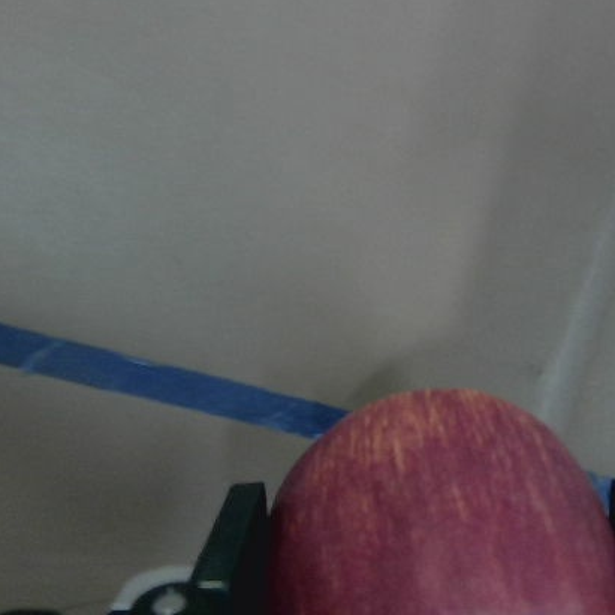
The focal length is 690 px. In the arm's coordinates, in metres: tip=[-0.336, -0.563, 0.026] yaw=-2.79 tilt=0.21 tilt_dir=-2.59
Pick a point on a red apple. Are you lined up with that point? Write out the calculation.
Red apple: at (439, 503)
Where the gripper would land: (404, 459)
Gap right in the picture ≈ -0.009 m (as if seen from straight overhead; perspective puts the point's pixel right of the landing spot)
Gap up in the picture ≈ 0.018 m (as if seen from straight overhead; perspective puts the point's pixel below the landing spot)
Picture right, in the arm's axes = (cos(yaw), sin(yaw)) = (cos(-2.79), sin(-2.79)) = (-0.939, -0.344)
Picture up, in the arm's axes = (-sin(yaw), cos(yaw)) = (0.344, -0.939)
Move = gap right × picture right + gap up × picture up = -0.009 × (-0.939, -0.344) + 0.018 × (0.344, -0.939) = (0.015, -0.014) m
New position = tip + move = (-0.336, -0.563) + (0.015, -0.014) = (-0.321, -0.577) m
Distance to move = √(0.015² + (-0.014)²) = 0.021 m
Lined up (within 0.02 m)? 0.021 ≥ 0.02, so no
